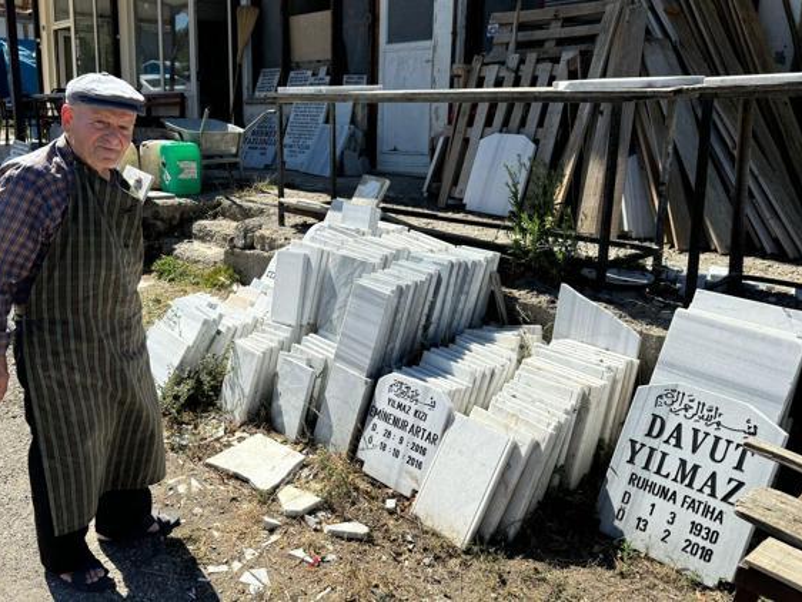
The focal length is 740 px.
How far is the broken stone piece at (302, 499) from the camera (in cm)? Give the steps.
Opposite edges: (276, 493), (320, 507)
Physical size ≈ 19.3 cm
Apparent size = √((320 − 276)² + (507 − 493)²) = 46 px
Distance = focal length × physical size ÷ apparent size = 740 × 19.3 ÷ 46 = 310.5 cm
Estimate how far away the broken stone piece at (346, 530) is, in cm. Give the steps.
Opposite edges: (323, 529), (370, 531)
Physical size ≈ 18.7 cm
Apparent size = √((370 − 323)² + (531 − 529)²) = 47 px
Distance = focal length × physical size ÷ apparent size = 740 × 18.7 ÷ 47 = 294.4 cm
